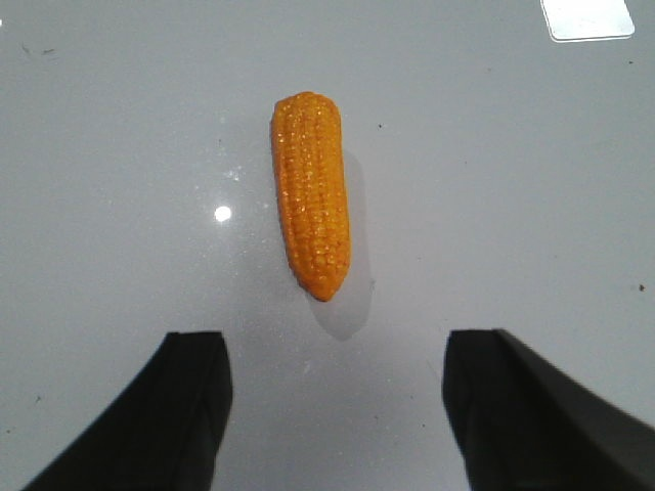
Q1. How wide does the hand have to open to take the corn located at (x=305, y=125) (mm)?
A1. The corn located at (x=305, y=125) has a width of 38 mm.

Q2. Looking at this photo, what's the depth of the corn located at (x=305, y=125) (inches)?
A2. From the lens, the corn located at (x=305, y=125) is about 12 in away.

